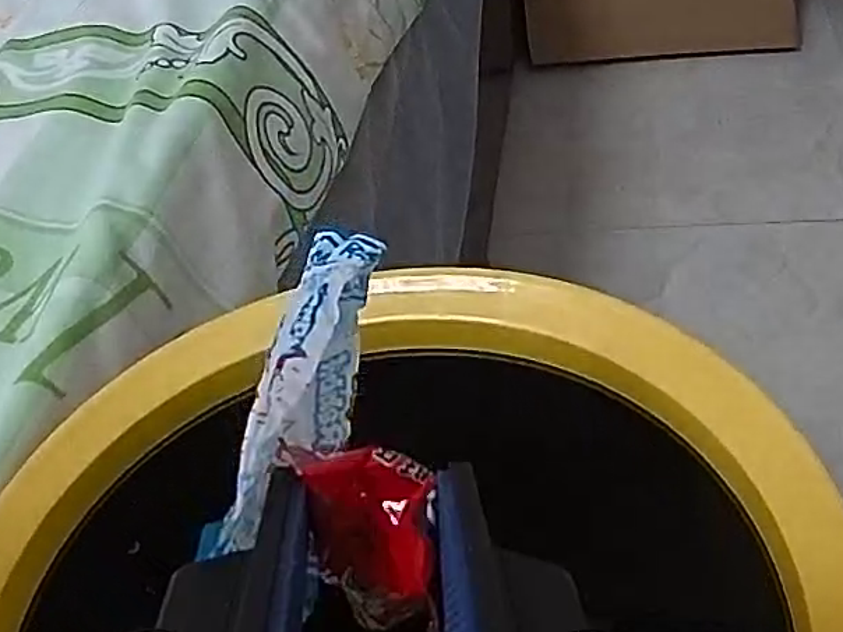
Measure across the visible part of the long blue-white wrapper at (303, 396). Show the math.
Actual span ≈ 1.6 cm
Edge pixels: (259, 384), (350, 410)
Span in the image = √((350 − 259)² + (410 − 384)²) = 95 px
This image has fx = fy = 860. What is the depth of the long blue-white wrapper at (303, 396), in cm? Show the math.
Distance = focal length × actual span / span in the image = 860 × 1.6 / 95 = 14.5 cm
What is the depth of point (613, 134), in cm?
117.5
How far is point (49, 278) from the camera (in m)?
0.37
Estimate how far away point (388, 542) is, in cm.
12.0
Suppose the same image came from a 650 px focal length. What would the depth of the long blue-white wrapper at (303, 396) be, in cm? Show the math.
Distance = focal length × actual span / span in the image = 650 × 1.6 / 95 = 10.9 cm
